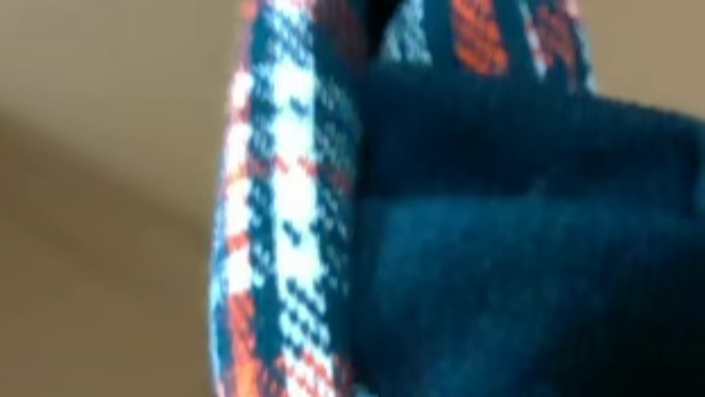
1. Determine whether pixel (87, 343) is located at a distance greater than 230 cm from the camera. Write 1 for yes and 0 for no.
0
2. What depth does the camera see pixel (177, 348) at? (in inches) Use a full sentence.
Pixel (177, 348) lies at roughly 44.1 in from the camera.
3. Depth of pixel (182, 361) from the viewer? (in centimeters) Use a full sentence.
The camera sees pixel (182, 361) at a depth of 112.0 cm.
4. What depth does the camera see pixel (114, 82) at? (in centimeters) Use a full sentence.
The depth of pixel (114, 82) is 84.6 cm.
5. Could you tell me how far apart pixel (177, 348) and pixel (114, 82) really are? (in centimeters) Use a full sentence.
Pixel (114, 82) lies at a distance from pixel (177, 348) of about 44.6 cm.
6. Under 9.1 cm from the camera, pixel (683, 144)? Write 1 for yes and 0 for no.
1
